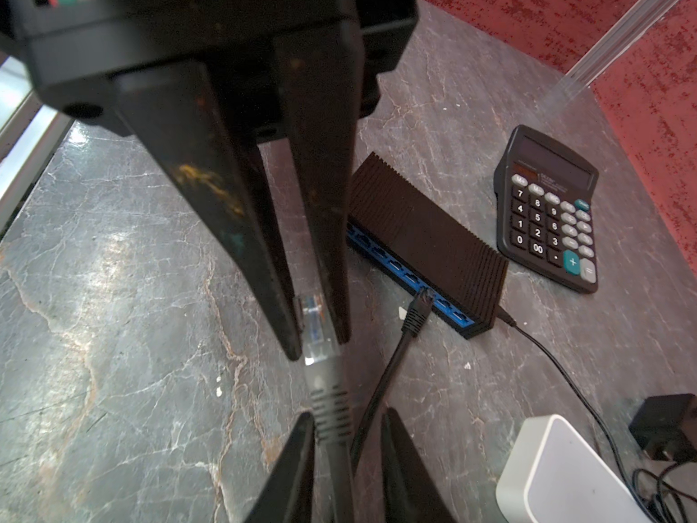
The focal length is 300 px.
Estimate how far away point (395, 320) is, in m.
0.218
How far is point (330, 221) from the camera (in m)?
0.081
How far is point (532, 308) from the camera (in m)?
0.275
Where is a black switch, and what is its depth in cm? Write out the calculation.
Pixel: (427, 238)
Edges: (396, 283), (450, 216)
Size in pixels = sqrt((450 - 396)^2 + (283 - 216)^2) = 86 px
Real size: about 7.1 cm
Depth = focal length * real size / size in pixels = 300 * 7.1 / 86 = 24.8 cm
